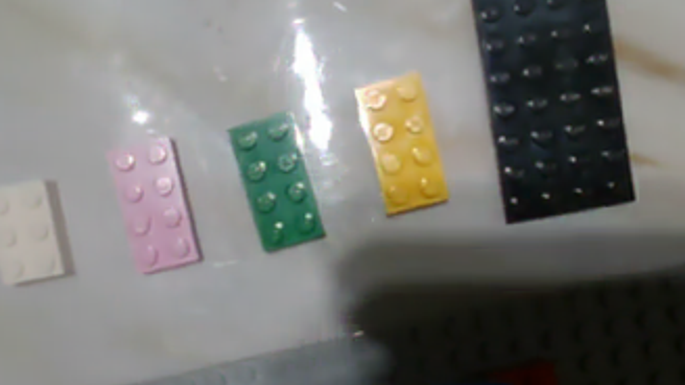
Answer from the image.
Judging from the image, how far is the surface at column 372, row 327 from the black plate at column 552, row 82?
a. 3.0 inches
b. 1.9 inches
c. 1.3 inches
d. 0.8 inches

a.

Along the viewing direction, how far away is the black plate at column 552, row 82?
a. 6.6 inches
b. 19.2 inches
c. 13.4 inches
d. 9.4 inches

d.

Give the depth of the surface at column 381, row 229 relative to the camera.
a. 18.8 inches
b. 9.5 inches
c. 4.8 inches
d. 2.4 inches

b.

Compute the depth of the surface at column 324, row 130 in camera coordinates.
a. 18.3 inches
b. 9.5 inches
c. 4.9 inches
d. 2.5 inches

b.

